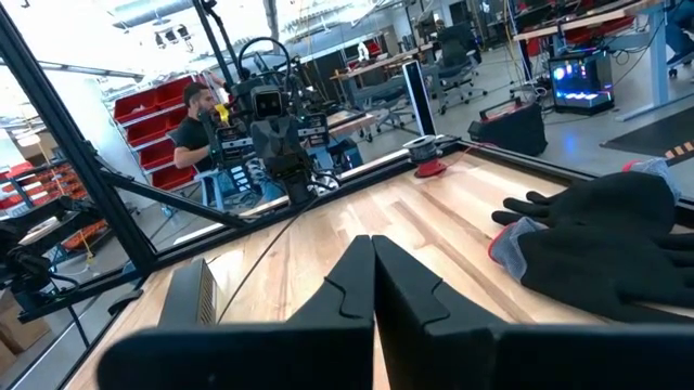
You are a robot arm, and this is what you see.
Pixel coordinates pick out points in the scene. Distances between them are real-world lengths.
The straight-line distance between pixel (384, 328) and pixel (335, 24) is 5.3 metres.
From where the picture was taken, pixel (290, 206) is about 0.8 metres away.
In the comparison between pixel (384, 328) and pixel (572, 124), the closer to the camera is pixel (384, 328).
The camera is separated from pixel (608, 137) by 2.6 metres.
Of pixel (634, 69) and pixel (66, 130), the camera is closer to pixel (66, 130).
The camera sees pixel (335, 24) at a depth of 4.8 metres.
As the crow flies, pixel (634, 69) to pixel (572, 124) is 0.7 metres.
